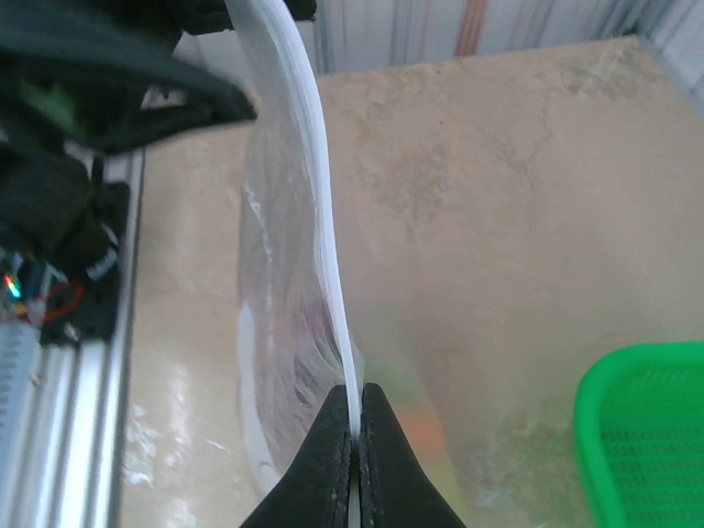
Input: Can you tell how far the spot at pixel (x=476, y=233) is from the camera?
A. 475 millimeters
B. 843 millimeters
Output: A. 475 millimeters
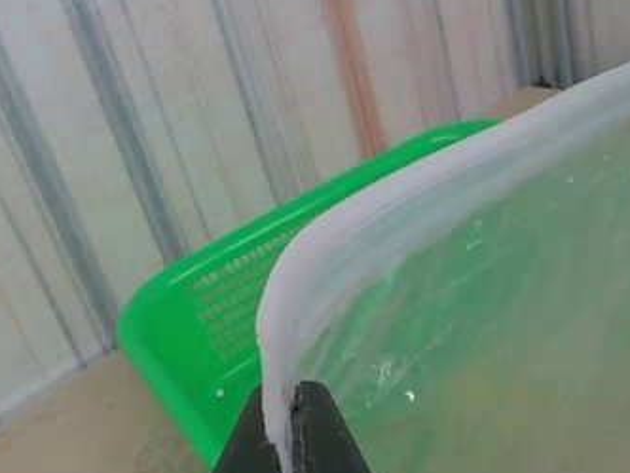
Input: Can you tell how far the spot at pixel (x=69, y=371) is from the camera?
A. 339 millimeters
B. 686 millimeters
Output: B. 686 millimeters
